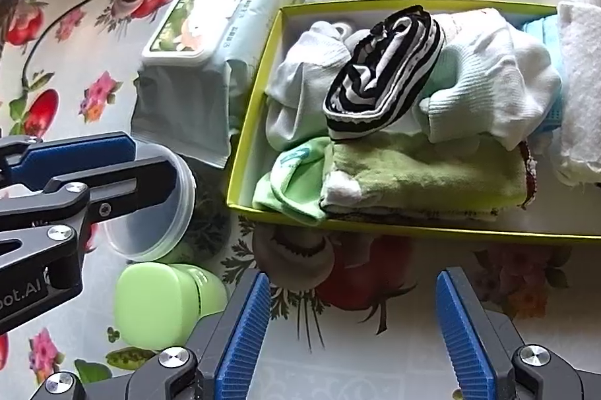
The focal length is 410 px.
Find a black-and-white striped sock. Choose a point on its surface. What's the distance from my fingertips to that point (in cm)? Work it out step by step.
Where the fingertips would meet: at (353, 284), depth ≈ 12.9 cm
Black-and-white striped sock: at (384, 75), depth ≈ 19.5 cm
Ahead = object depth - fingertip depth = 19.5 - 12.9 = 6.6 cm
Right of the fingertips ≈ 1.6 cm
Down from the fingertips ≈ -8.4 cm
Distance = √(ahead² + right² + down²) = √(6.6² + 1.6² + (-8.4)²) = 10.8 cm
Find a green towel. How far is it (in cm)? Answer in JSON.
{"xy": [417, 174], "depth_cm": 19.5}
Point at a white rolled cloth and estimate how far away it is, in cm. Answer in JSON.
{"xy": [589, 95], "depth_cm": 18.8}
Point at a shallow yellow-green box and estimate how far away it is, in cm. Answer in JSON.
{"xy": [450, 231], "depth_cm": 19.9}
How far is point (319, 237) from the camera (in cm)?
24.7
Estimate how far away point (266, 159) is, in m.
0.261
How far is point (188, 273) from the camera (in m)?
0.206
